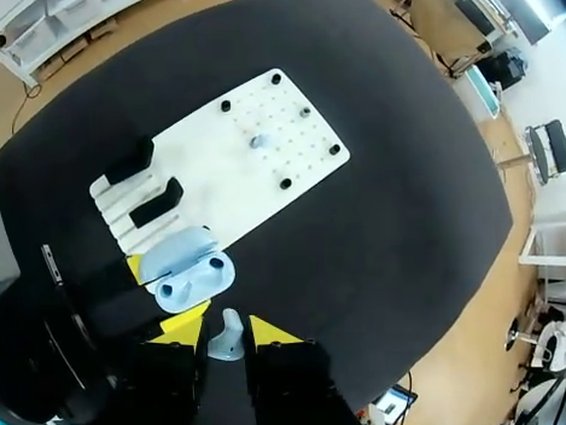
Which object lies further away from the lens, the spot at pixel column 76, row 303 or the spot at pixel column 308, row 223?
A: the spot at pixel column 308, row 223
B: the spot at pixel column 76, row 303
A
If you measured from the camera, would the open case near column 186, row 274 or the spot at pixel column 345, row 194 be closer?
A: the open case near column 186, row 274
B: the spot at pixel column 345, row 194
A
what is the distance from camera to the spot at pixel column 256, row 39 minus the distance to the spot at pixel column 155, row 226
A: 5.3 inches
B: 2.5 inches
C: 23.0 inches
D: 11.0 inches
B
